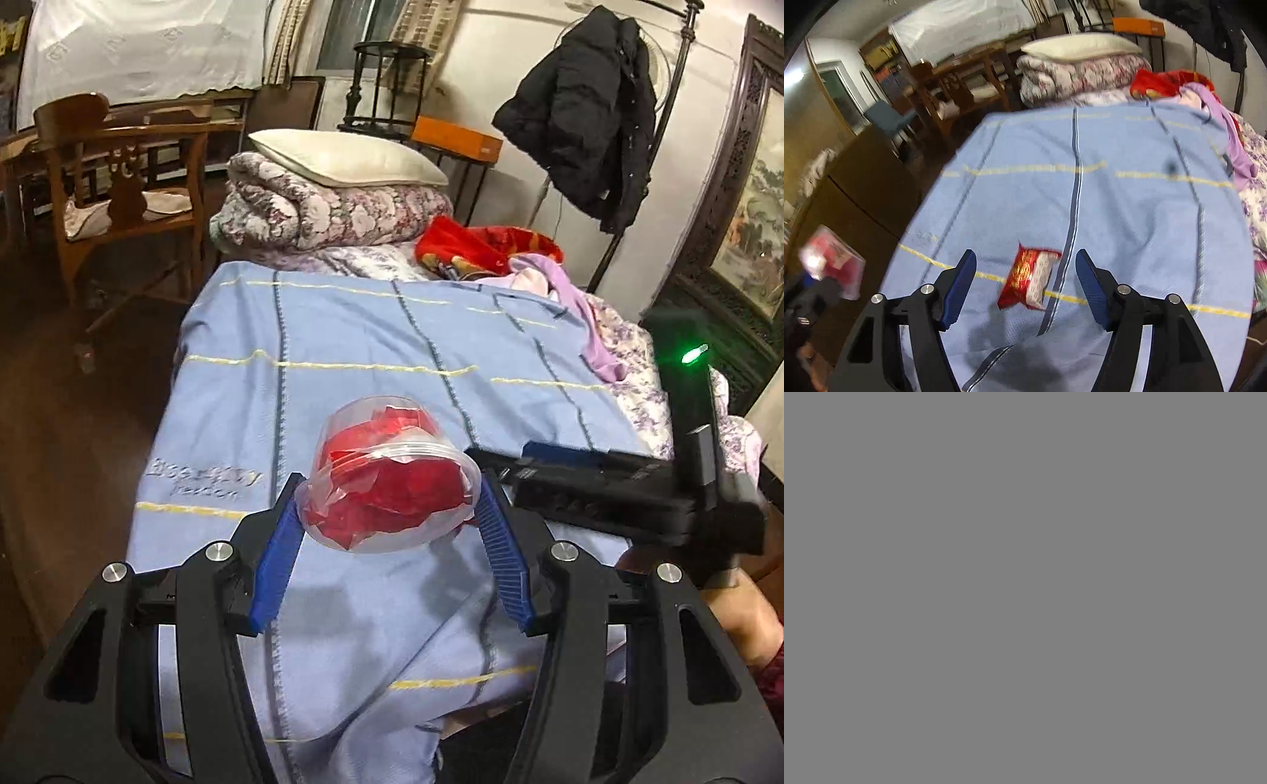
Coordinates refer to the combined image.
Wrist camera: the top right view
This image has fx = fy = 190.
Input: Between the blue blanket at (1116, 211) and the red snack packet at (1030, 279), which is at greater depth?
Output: the blue blanket
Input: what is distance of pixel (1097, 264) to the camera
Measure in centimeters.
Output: roughly 15.6 centimeters
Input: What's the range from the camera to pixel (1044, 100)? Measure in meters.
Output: roughly 0.838 meters
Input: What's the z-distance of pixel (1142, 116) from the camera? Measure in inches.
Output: roughly 10.6 inches
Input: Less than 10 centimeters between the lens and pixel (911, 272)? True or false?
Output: false
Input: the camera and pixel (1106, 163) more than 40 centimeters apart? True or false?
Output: false
